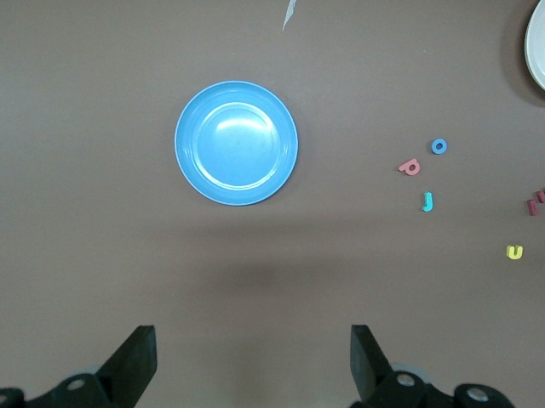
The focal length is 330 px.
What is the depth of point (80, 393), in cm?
9.9
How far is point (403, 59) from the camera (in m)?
0.531
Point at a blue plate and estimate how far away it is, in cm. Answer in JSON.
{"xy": [235, 136], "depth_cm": 54.8}
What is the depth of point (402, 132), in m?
0.550
